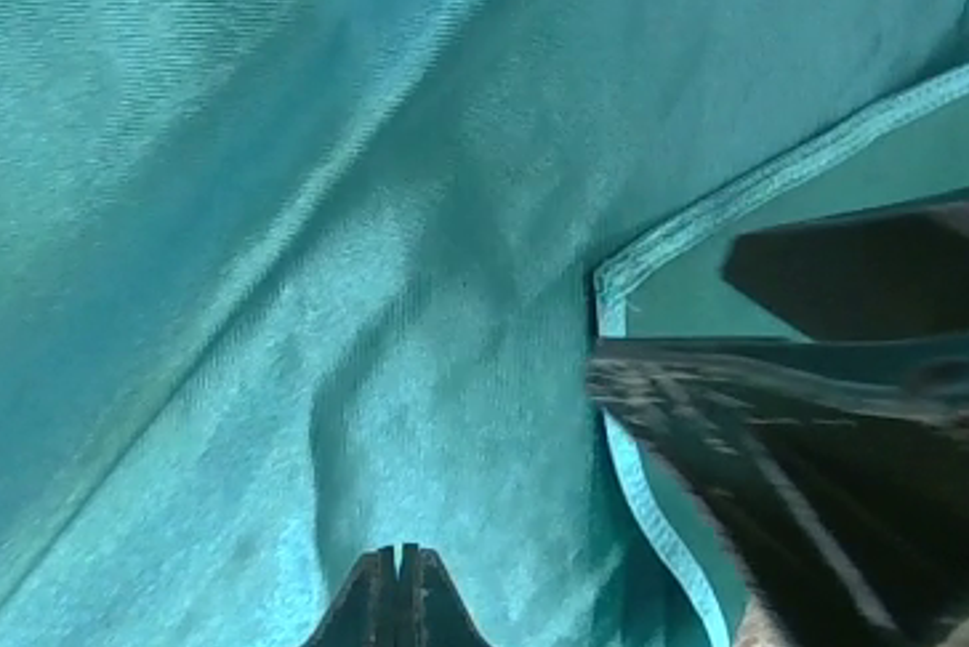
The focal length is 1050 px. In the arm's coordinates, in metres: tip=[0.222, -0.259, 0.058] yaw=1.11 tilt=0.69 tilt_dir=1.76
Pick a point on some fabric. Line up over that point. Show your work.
Fabric: pixel (83, 214)
Spot straight below the gripper: (243, 439)
Offset right in the picture ~ -0.023 m
Offset up in the picture ~ 0.044 m
Picture right, in the arm's axes = (cos(yaw), sin(yaw)) = (cos(1.11), sin(1.11)) = (0.445, 0.896)
Picture up, in the arm's axes = (-sin(yaw), cos(yaw)) = (-0.896, 0.445)
Move = offset right * picture right + offset up * picture up = -0.023 * (0.445, 0.896) + 0.044 * (-0.896, 0.445) = (-0.050, -0.001) m
New position = tip + move = (0.222, -0.259) + (-0.050, -0.001) = (0.172, -0.260) m
Distance to move = sqrt((-0.050)**2 + (-0.001)**2) = 0.050 m
Lined up before moving (within 0.02 m)? 0.050 >= 0.02, so no
